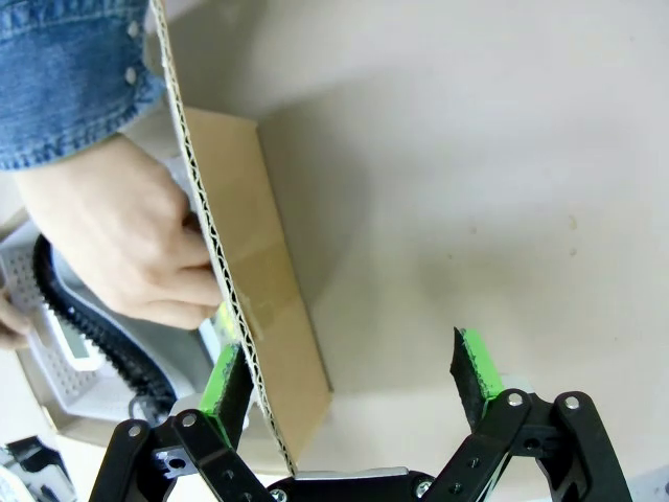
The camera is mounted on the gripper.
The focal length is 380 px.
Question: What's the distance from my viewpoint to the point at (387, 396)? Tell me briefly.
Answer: The estimated depth of the point at (387, 396) from the camera is 32.3 cm.

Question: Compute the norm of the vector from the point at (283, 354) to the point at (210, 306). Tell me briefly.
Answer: The real-world distance between the point at (283, 354) and the point at (210, 306) is approximately 6.9 cm.

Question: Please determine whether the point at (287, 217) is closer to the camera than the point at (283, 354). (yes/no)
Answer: no

